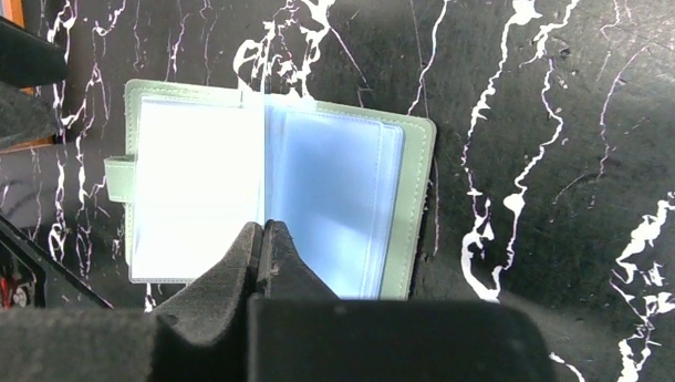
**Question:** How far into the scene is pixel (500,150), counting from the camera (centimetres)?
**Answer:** 18.6 cm

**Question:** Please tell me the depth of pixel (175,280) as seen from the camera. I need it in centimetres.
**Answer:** 24.3 cm

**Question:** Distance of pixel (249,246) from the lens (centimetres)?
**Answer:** 11.6 cm

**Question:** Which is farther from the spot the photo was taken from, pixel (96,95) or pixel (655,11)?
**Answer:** Pixel (96,95)

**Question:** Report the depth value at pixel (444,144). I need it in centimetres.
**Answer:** 19.7 cm

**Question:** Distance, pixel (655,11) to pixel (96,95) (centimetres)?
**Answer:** 32.2 cm

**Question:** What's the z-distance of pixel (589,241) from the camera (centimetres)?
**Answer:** 17.4 cm

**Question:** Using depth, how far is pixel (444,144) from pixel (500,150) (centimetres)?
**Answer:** 2.2 cm

